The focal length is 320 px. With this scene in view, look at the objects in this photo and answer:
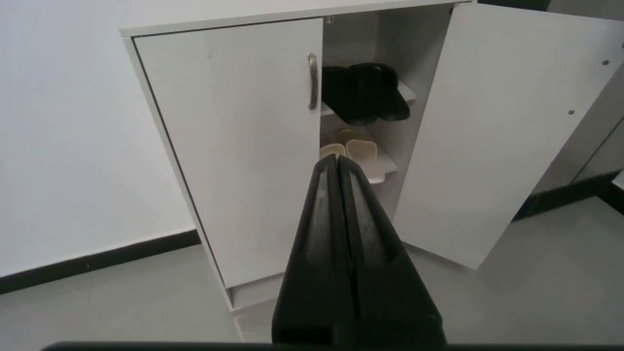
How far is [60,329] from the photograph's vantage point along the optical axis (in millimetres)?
840

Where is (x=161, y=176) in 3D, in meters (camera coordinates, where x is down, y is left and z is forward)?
(-0.005, 0.379, 0.824)

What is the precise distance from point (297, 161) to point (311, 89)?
0.462ft

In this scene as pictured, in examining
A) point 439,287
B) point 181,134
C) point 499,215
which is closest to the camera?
point 181,134

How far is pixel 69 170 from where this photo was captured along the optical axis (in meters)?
0.739

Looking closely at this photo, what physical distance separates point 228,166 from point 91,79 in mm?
363

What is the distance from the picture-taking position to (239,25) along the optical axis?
1.289 ft

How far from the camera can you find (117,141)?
72.8 cm

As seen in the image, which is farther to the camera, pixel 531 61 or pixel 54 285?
pixel 54 285

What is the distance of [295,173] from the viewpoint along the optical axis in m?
0.589

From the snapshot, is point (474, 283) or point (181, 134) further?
point (474, 283)

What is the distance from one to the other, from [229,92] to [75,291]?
0.842 metres

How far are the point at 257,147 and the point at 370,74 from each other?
30.0 cm

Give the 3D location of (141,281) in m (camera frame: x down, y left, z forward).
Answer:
(0.297, 0.484, 0.927)

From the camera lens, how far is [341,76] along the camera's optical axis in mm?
667

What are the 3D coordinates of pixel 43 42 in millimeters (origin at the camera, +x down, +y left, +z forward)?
(-244, 476, 577)

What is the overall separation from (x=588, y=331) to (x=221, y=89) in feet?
3.668

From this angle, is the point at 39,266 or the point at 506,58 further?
the point at 39,266

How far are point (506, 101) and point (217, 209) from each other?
0.533 meters

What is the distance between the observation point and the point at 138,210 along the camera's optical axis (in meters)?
0.869

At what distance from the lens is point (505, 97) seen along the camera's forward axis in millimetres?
539

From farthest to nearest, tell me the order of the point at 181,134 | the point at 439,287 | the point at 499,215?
the point at 439,287 → the point at 499,215 → the point at 181,134

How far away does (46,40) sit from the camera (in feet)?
1.889
